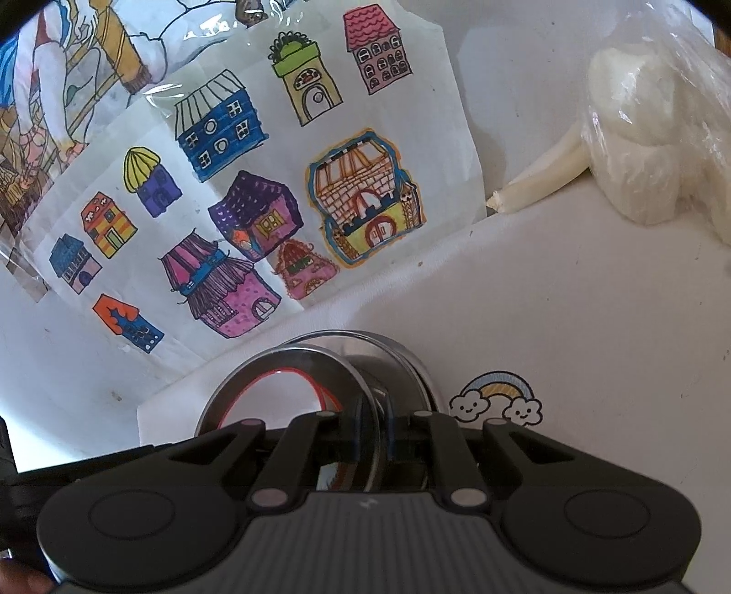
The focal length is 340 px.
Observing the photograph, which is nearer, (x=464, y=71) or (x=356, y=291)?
(x=464, y=71)

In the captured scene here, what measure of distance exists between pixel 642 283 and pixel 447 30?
0.740 ft

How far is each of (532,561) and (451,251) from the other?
255 mm

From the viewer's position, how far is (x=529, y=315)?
0.214 meters

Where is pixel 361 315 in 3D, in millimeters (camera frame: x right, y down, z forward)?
(-7, -2, 273)

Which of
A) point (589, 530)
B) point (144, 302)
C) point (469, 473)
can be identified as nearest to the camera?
point (589, 530)

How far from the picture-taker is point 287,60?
0.534ft

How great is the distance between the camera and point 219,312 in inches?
11.23

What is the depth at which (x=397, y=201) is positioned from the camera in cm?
25.6

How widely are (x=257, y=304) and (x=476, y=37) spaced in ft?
0.937

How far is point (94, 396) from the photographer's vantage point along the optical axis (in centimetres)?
30.8

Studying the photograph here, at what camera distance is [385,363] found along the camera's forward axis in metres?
0.183

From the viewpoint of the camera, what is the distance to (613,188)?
0.675ft

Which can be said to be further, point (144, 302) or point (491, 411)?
point (144, 302)

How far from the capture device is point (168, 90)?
0.150m

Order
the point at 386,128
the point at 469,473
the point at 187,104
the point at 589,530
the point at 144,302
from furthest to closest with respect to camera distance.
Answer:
1. the point at 144,302
2. the point at 386,128
3. the point at 187,104
4. the point at 469,473
5. the point at 589,530

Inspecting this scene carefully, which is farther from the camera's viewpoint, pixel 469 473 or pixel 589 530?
pixel 469 473

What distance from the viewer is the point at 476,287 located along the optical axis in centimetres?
24.4

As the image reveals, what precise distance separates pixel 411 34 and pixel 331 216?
151 mm

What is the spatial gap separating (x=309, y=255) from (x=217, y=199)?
0.088 metres

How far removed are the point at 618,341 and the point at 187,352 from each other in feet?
1.204

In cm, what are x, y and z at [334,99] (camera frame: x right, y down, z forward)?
(-2.3, -14.4, 19.1)

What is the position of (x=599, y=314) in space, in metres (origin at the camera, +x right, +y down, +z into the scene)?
(0.154, -0.002, 0.190)
